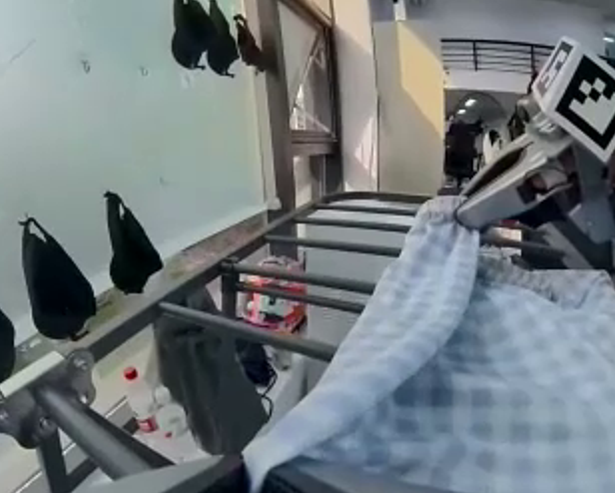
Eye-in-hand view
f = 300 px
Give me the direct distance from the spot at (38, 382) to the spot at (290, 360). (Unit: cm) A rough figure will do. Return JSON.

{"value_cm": 84}

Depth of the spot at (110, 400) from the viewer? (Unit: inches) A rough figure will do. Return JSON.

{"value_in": 24}

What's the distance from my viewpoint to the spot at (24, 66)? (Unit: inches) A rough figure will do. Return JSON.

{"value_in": 16}

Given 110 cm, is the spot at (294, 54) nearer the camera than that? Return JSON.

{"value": false}

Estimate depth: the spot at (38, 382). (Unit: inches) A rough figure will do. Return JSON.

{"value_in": 6}

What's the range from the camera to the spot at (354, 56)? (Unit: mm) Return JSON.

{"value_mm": 1954}

